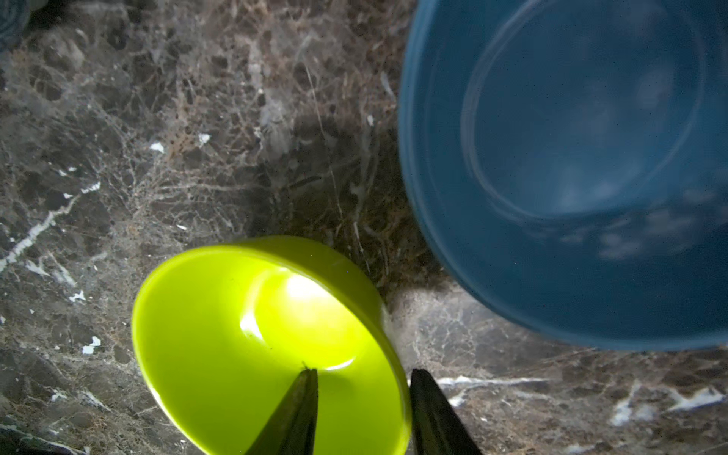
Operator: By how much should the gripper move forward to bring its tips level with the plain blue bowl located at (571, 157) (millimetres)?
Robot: ~32 mm
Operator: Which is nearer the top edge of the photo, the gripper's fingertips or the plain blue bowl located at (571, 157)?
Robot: the plain blue bowl located at (571, 157)
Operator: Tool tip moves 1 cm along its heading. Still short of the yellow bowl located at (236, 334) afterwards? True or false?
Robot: true
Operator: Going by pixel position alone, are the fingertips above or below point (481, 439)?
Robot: above
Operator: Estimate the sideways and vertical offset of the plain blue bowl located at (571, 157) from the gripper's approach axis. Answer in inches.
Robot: 3.0 in to the right; 2.7 in up
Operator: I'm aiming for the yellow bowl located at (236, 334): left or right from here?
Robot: left
